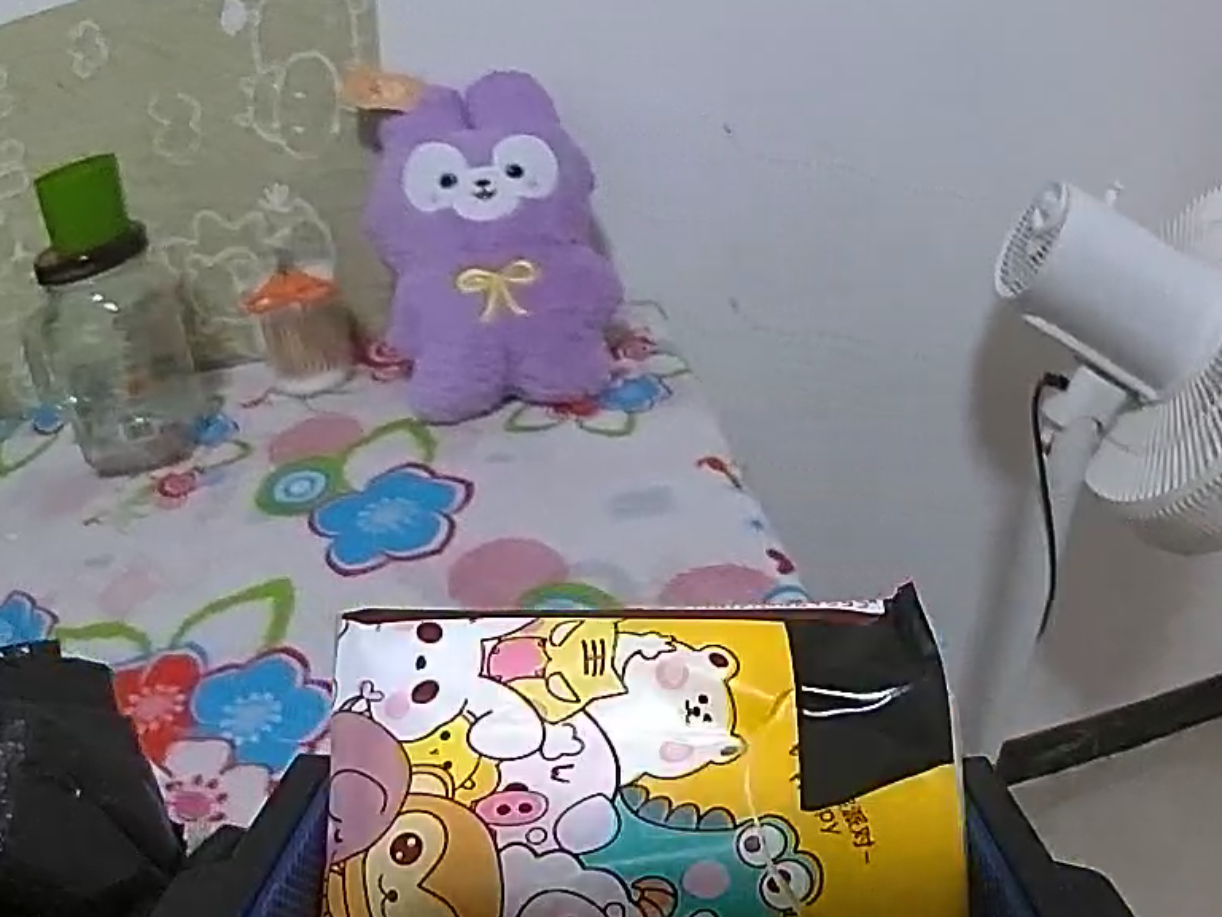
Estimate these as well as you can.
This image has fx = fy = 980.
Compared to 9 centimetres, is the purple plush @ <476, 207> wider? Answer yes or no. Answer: Yes
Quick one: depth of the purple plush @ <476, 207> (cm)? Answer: 53.3 centimetres
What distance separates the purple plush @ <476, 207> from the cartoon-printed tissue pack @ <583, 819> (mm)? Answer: 490 millimetres
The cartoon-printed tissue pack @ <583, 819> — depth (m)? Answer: 0.099 metres
